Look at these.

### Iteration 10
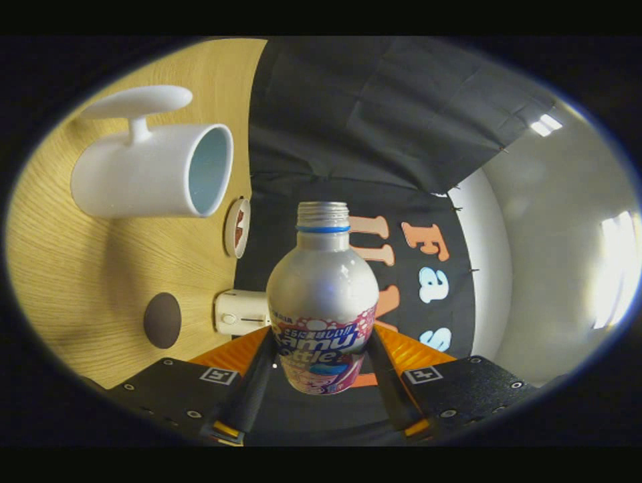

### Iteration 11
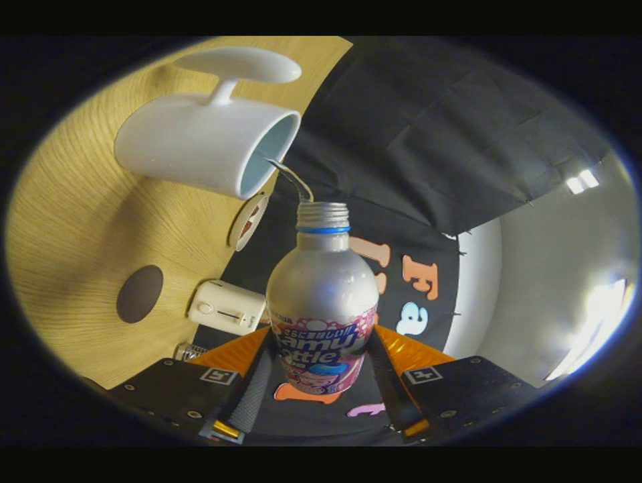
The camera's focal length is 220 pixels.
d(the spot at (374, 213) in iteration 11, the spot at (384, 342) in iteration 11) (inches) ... 35
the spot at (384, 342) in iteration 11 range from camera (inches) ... 4
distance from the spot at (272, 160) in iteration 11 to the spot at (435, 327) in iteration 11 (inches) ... 44
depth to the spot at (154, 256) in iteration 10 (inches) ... 7
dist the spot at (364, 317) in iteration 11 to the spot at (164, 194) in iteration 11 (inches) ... 8
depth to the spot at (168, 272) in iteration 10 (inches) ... 9
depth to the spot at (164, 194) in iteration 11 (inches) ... 6
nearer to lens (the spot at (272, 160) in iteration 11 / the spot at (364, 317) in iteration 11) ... spot at (364, 317) in iteration 11
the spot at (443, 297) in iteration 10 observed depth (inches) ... 32
